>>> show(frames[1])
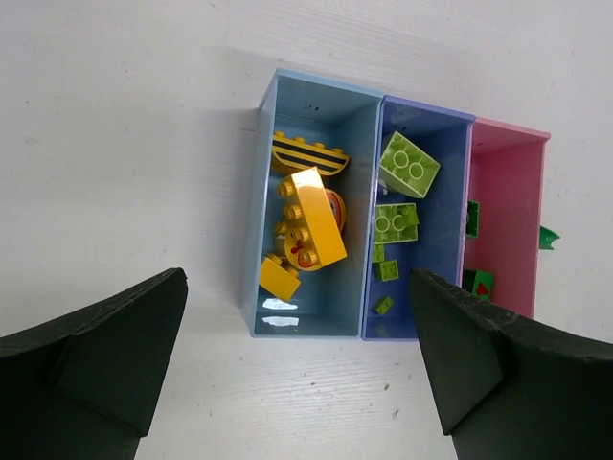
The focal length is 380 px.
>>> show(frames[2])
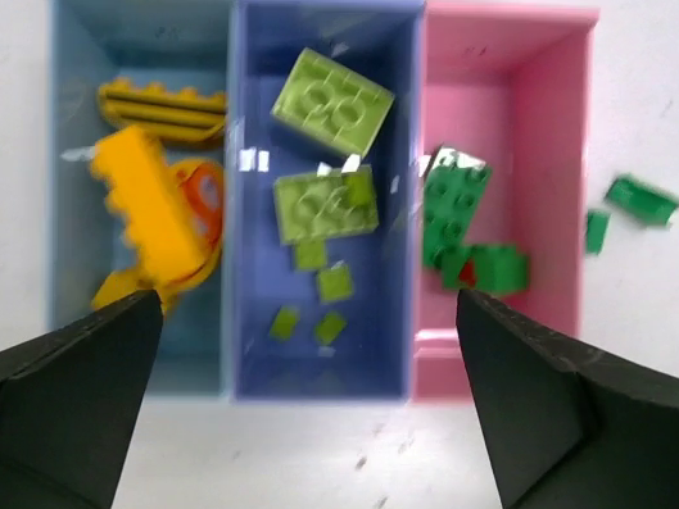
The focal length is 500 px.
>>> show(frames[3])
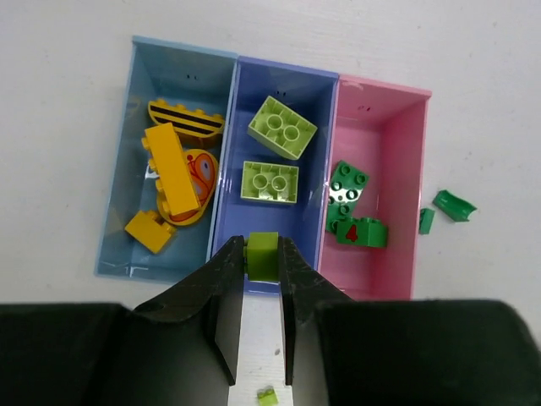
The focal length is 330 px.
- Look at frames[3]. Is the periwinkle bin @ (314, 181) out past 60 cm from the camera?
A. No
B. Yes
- A. No
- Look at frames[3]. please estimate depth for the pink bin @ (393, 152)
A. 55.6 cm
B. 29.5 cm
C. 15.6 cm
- B. 29.5 cm
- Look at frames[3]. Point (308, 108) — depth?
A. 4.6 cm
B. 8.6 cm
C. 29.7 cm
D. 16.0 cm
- C. 29.7 cm
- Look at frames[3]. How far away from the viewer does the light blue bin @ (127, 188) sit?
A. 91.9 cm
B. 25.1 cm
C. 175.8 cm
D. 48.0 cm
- B. 25.1 cm
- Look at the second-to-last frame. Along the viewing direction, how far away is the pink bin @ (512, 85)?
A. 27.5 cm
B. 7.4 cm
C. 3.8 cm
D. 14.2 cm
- A. 27.5 cm
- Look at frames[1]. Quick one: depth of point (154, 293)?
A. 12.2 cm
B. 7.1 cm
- A. 12.2 cm
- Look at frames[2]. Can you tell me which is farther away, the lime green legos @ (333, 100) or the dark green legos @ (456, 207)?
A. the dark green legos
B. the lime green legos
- A. the dark green legos
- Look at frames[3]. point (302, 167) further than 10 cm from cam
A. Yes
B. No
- A. Yes
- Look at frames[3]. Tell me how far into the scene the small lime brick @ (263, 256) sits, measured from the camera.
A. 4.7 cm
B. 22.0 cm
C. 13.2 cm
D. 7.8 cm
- C. 13.2 cm
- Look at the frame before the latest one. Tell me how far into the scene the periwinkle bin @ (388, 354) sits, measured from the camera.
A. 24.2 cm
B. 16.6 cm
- A. 24.2 cm
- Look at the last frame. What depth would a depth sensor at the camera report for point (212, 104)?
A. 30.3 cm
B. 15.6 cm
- A. 30.3 cm
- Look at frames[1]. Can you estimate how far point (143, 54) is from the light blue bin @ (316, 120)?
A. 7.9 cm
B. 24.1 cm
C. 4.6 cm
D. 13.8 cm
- D. 13.8 cm
